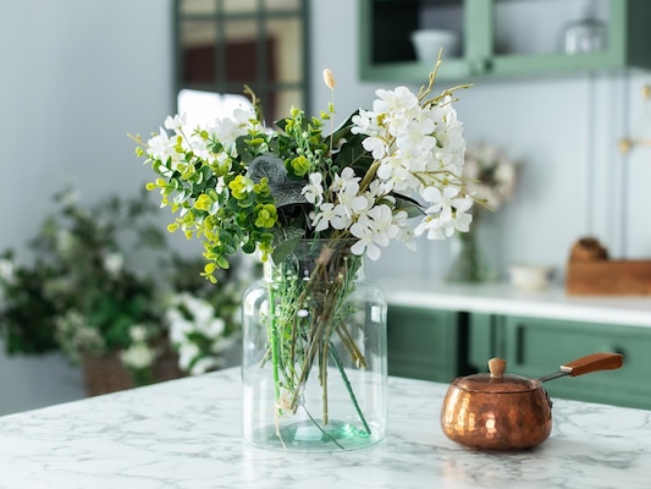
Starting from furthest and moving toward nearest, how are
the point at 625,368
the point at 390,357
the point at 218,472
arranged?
1. the point at 390,357
2. the point at 625,368
3. the point at 218,472

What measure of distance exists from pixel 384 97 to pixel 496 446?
0.55 m

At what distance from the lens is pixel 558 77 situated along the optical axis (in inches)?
146

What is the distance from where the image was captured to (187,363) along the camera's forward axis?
346cm

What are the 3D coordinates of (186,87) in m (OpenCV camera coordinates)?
(-0.56, -0.64, 4.13)

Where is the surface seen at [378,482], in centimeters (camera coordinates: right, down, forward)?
(7, 33, 139)

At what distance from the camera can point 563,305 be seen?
3117 millimetres

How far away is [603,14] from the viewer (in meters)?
3.61

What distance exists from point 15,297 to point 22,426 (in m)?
1.92

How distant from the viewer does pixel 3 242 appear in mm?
3738

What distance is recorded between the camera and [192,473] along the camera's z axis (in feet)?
4.75

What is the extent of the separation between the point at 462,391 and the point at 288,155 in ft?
1.46

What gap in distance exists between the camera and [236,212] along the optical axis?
1.48 meters

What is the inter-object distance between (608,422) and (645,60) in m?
1.89

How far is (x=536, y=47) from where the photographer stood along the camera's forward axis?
148 inches

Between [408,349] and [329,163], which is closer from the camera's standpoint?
[329,163]

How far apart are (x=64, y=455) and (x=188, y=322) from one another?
6.35 ft

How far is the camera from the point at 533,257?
151 inches

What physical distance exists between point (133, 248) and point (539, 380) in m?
2.66

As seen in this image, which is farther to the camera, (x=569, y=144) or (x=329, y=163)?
(x=569, y=144)

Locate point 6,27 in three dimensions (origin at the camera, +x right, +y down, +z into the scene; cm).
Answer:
(-116, -79, 373)

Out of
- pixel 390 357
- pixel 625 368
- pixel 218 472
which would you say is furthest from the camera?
pixel 390 357

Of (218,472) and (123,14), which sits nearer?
(218,472)
